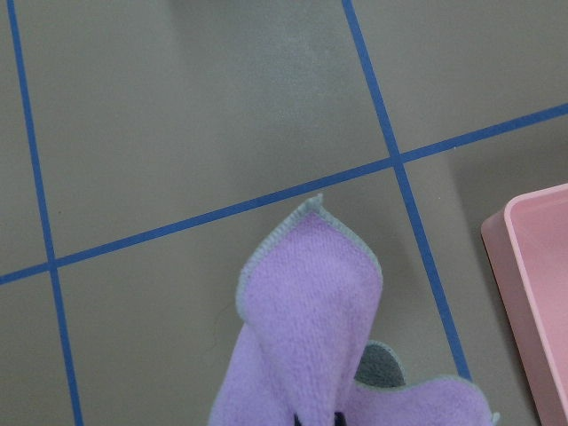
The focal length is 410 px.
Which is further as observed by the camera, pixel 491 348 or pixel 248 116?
pixel 248 116

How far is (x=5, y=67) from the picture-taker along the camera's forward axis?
52.2 centimetres

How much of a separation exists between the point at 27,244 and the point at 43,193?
0.063 meters

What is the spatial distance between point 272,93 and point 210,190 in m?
0.126

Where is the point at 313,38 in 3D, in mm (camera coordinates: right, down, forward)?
(31, -189, 448)

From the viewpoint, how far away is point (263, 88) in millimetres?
453

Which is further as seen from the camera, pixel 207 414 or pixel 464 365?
pixel 207 414

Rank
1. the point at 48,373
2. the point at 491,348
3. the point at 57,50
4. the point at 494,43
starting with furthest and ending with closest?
the point at 57,50
the point at 48,373
the point at 494,43
the point at 491,348

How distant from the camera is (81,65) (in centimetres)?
50.1

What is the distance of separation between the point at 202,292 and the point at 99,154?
205 mm

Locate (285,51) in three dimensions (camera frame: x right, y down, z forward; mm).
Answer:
(0, -177, 453)

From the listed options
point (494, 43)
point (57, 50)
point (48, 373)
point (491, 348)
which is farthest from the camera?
point (57, 50)

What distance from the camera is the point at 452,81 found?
16.36 inches

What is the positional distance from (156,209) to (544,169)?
1.312 ft

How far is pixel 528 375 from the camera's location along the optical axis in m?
0.362

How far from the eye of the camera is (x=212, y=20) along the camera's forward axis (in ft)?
1.554

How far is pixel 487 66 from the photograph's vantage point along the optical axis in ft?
1.347

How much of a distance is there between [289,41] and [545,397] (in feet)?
1.350

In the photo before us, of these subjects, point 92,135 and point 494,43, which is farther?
point 92,135

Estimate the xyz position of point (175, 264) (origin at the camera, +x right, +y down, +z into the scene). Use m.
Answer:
(-0.120, 0.057, 0.450)

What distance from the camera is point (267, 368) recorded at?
0.565 ft

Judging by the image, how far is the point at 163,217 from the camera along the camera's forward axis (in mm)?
458

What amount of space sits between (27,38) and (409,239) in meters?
0.529
